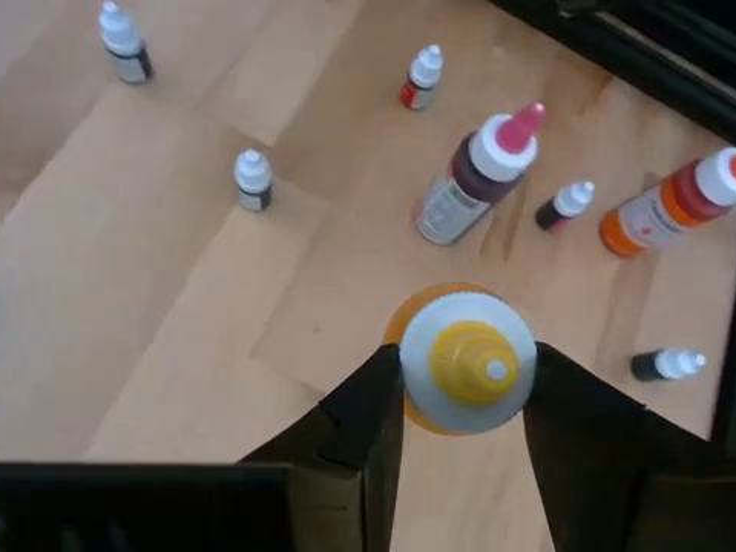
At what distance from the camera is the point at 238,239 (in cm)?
28.3

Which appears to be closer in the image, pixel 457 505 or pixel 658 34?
pixel 457 505

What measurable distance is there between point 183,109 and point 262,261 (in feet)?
0.338

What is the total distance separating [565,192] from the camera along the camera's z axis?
0.292 meters

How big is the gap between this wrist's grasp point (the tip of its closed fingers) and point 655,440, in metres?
0.050

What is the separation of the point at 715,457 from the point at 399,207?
0.846 feet

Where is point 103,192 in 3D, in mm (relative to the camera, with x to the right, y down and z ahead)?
(-141, -45, 276)

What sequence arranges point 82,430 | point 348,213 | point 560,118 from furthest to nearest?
point 560,118
point 348,213
point 82,430

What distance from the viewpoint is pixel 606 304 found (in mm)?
317

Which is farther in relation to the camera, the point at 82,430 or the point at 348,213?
the point at 348,213

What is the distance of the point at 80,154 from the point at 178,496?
0.294 m

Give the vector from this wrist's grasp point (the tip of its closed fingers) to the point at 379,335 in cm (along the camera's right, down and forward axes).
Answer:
(-1.1, 1.3, 17.5)

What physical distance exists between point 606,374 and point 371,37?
0.892 feet

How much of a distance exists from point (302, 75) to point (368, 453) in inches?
11.89

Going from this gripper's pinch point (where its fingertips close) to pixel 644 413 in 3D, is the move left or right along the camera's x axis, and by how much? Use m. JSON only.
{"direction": "right", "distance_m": 0.024}

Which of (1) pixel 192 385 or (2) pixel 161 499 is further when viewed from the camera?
(1) pixel 192 385

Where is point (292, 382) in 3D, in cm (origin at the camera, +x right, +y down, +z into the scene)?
(-4.0, 5.7, 26.7)

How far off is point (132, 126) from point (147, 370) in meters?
0.138

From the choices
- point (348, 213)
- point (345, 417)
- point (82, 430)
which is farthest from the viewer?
point (348, 213)

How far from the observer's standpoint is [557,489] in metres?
0.077

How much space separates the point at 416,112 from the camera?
329mm

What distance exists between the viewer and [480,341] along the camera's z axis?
91 mm

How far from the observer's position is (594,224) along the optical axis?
0.331 meters

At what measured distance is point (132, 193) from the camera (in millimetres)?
279

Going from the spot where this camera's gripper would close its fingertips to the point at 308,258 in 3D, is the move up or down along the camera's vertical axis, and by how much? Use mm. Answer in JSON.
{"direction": "up", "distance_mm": 30}

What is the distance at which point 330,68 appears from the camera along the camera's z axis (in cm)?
32.6

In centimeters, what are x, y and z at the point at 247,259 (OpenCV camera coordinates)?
(-6.6, -0.9, 28.1)
